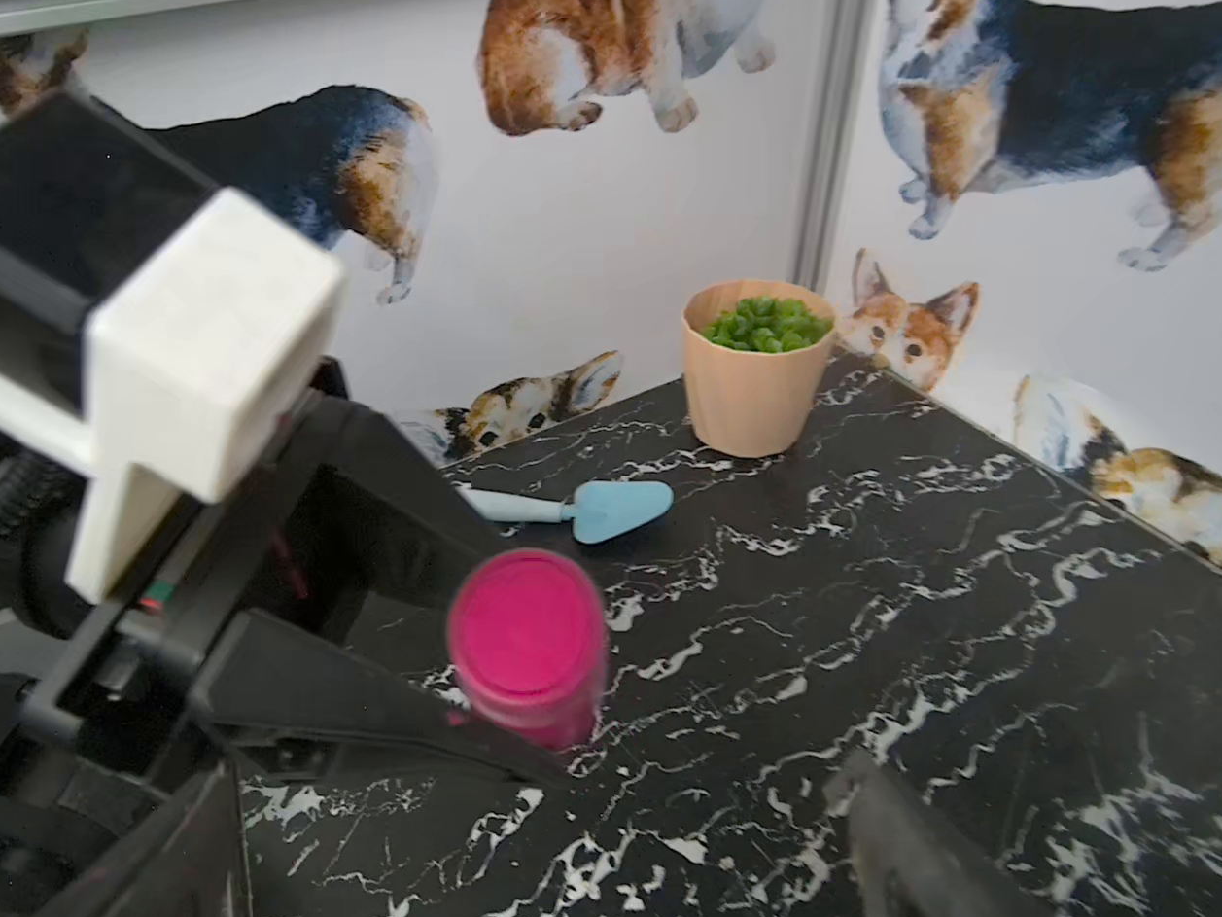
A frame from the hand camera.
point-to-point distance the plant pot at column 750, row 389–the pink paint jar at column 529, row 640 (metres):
0.477
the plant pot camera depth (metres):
0.559
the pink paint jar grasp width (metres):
0.029
